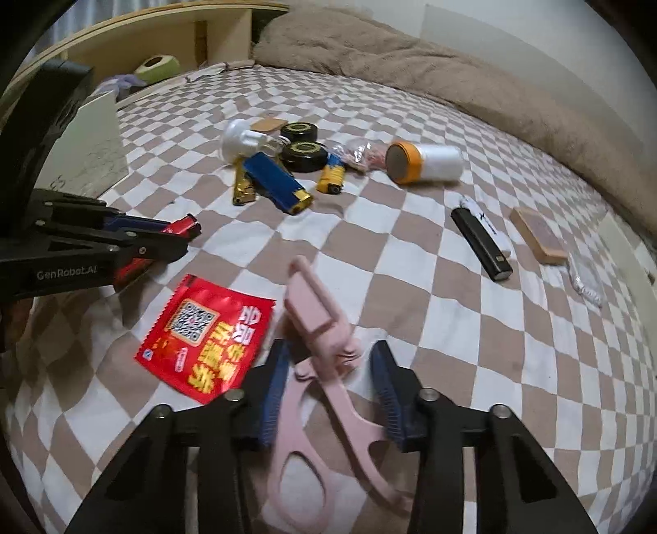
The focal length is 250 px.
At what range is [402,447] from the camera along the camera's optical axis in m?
0.065

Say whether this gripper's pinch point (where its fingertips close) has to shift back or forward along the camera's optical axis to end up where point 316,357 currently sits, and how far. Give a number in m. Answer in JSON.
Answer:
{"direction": "back", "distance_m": 0.025}

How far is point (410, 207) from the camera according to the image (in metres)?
0.208

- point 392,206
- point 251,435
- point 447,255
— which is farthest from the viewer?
point 392,206

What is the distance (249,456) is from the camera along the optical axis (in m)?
0.089

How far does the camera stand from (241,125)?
0.211 m

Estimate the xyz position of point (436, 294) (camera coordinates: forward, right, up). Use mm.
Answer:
(153, 68, -7)

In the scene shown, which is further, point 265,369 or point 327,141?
point 327,141

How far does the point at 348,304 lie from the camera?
0.143 m

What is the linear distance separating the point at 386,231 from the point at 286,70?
0.796 meters

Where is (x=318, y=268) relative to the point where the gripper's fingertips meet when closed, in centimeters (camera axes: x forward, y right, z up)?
(2.8, -0.9, 4.6)

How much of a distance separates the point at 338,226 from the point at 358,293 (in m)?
0.060

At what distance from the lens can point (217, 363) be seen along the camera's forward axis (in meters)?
0.108

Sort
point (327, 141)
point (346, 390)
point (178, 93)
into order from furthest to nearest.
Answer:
point (178, 93)
point (327, 141)
point (346, 390)

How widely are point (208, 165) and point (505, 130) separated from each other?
782 millimetres

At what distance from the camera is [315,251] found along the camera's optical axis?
166 millimetres

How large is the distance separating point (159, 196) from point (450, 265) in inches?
10.52

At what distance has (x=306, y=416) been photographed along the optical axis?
0.104 m

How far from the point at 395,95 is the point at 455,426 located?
69.8cm

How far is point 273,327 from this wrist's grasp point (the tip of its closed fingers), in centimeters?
3.4

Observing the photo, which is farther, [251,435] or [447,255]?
[447,255]

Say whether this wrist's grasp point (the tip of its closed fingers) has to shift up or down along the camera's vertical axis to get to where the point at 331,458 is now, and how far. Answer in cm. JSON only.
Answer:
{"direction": "down", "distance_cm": 4.0}

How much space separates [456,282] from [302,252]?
108 millimetres

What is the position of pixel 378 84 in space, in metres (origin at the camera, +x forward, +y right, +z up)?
(0.590, 0.146, 0.606)

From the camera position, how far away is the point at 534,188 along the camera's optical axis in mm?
303

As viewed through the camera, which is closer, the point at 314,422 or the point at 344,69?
the point at 314,422

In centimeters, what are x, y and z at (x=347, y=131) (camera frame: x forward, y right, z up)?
(31.6, 2.4, 21.7)
